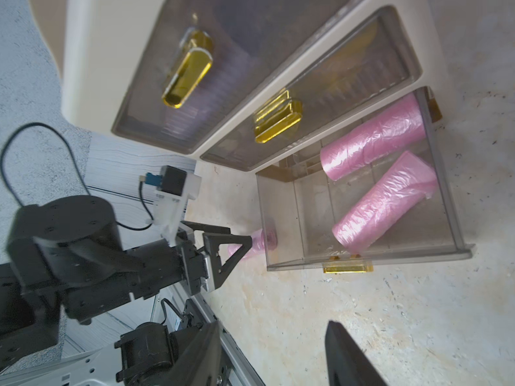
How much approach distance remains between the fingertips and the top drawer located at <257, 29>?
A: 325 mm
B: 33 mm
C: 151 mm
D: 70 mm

D

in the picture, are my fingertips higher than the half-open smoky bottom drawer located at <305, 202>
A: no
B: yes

A

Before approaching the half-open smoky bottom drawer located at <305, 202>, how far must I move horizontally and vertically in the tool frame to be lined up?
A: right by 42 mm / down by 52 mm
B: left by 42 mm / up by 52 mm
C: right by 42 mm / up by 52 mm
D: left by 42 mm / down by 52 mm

A

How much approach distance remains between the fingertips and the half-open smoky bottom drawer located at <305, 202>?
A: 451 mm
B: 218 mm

B

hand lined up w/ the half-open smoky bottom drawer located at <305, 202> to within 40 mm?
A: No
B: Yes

A

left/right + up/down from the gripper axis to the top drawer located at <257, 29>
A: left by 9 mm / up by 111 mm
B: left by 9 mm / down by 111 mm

A

